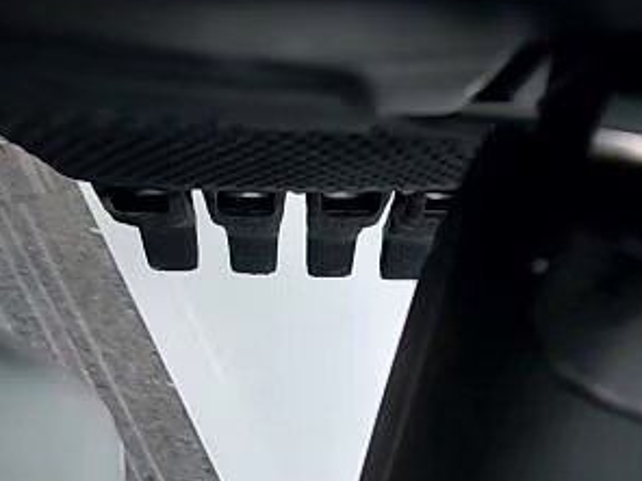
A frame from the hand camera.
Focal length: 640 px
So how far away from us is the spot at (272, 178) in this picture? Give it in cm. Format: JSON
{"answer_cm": 8.6}
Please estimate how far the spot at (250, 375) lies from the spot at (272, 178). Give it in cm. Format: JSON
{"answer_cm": 36.3}
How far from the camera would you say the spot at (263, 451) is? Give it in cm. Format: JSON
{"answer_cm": 45.4}
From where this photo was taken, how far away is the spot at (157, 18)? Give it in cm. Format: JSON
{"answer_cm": 4.5}
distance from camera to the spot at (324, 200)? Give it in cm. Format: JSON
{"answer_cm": 12.1}
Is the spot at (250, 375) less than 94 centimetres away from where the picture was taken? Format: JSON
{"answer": true}
